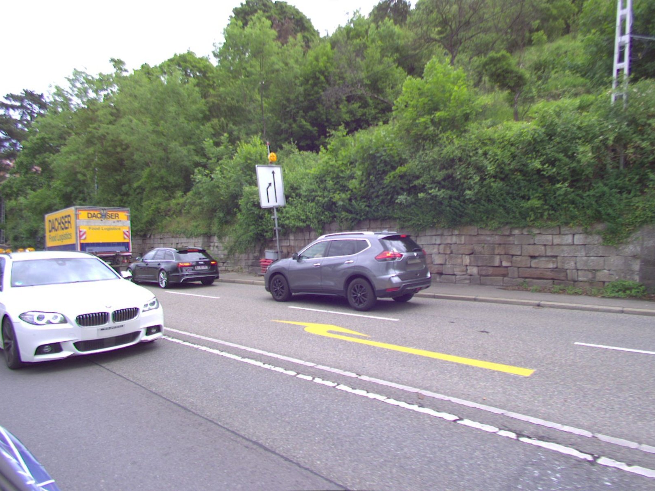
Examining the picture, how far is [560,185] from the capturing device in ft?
32.8

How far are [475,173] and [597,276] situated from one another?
156 inches

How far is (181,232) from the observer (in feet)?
74.3

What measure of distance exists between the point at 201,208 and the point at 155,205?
5.30 metres

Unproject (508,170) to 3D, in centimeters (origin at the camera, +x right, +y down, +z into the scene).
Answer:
(488, -195, 1088)

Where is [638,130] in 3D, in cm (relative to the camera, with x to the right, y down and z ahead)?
(731, -263, 942)

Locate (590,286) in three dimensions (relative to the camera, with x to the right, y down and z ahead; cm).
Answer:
(620, 94, 949)

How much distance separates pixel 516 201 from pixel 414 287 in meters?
4.32

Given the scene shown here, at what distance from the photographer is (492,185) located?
11.1 meters

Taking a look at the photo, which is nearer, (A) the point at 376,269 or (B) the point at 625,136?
(A) the point at 376,269

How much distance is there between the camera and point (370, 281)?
8601 millimetres

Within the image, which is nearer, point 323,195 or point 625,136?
point 625,136

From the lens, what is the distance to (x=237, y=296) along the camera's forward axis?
12.1m

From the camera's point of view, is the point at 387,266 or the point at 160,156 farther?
the point at 160,156

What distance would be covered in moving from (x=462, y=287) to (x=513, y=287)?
1.30 metres

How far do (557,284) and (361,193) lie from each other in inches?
254

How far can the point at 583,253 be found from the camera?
963 centimetres

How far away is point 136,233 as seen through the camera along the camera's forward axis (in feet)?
85.0

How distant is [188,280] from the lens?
1449 centimetres

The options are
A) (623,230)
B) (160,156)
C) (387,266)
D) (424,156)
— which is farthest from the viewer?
(160,156)

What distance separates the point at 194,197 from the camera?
23.2m

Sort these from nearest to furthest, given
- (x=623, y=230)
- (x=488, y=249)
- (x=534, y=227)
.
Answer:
(x=623, y=230) → (x=534, y=227) → (x=488, y=249)

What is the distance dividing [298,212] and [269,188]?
149cm
